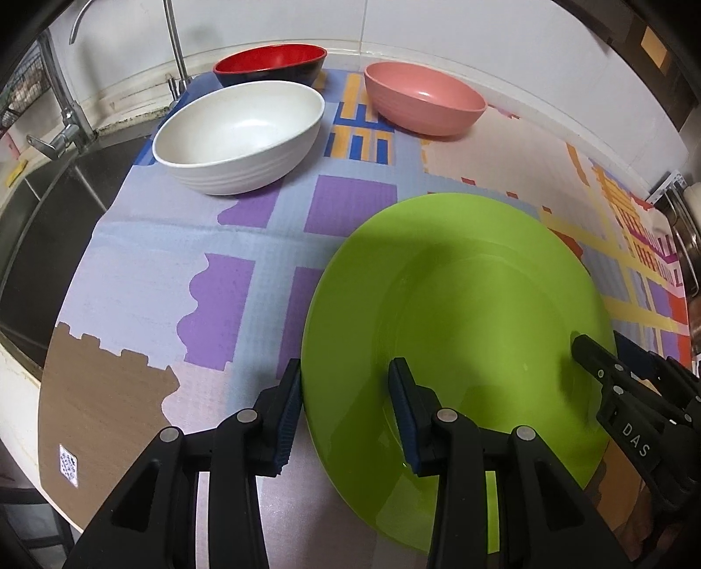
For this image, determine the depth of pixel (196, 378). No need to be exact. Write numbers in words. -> Twelve centimetres
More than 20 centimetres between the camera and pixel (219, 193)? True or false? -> False
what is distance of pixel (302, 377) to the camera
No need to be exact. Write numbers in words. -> Eleven centimetres
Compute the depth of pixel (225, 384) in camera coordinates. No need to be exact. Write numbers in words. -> Twelve centimetres
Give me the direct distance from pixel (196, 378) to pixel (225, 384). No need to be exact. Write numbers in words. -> Two centimetres
